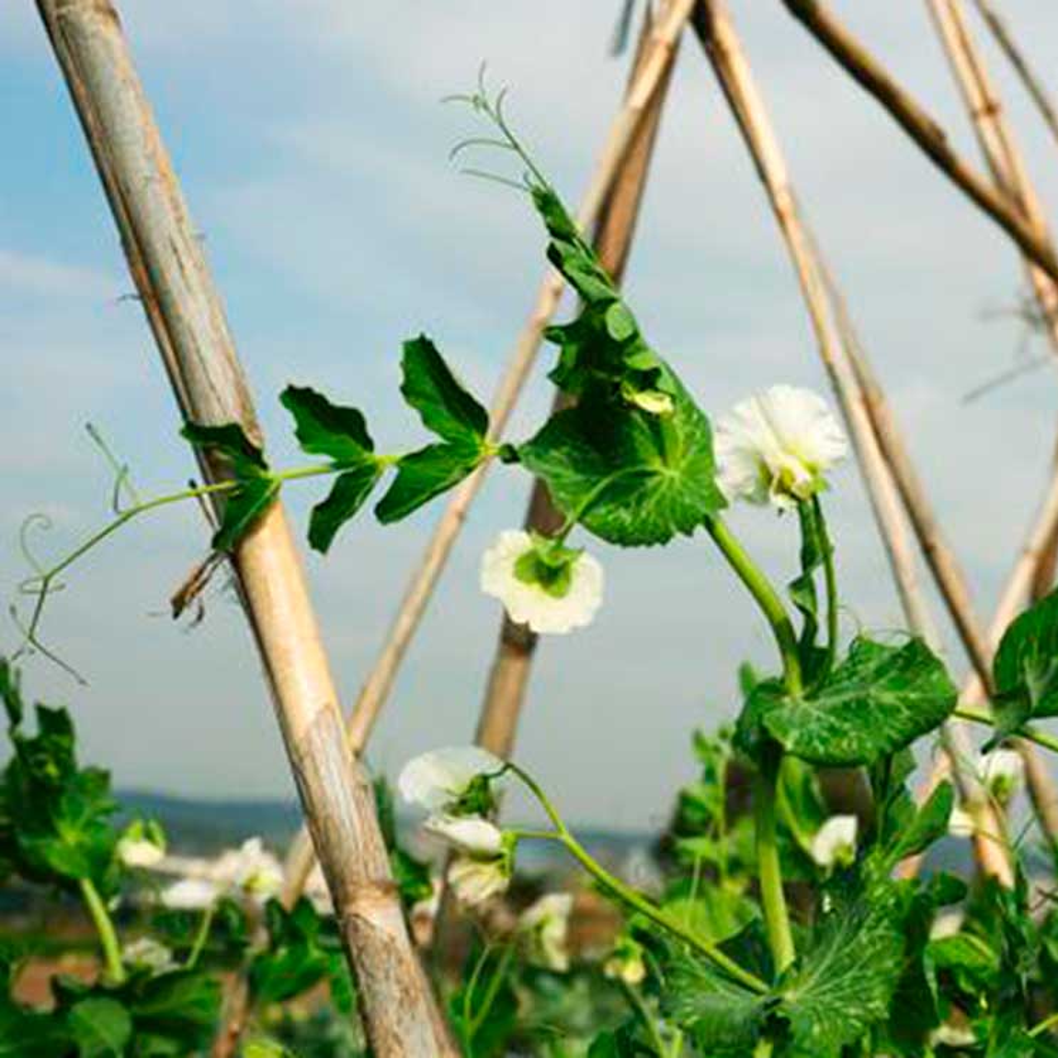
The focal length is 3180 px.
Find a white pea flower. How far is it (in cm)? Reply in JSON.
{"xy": [778, 447], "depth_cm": 86.0}
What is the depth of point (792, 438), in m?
0.860
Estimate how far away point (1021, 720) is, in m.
0.855
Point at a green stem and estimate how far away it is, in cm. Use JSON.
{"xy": [770, 751], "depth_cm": 83.8}
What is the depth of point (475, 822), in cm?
86.2
